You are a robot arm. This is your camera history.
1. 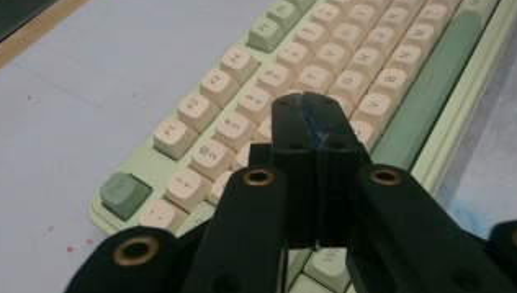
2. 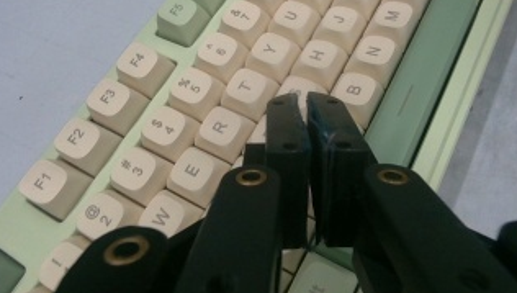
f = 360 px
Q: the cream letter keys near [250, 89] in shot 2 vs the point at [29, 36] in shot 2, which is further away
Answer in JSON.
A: {"result": "point at [29, 36] in shot 2"}
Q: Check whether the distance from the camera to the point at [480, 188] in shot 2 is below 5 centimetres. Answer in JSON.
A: {"result": false}
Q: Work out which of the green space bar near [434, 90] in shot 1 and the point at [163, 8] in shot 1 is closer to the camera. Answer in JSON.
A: {"result": "green space bar near [434, 90] in shot 1"}
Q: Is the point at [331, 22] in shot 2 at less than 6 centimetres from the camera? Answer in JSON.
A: {"result": false}
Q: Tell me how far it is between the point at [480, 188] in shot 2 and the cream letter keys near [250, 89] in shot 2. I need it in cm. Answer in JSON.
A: {"result_cm": 9.5}
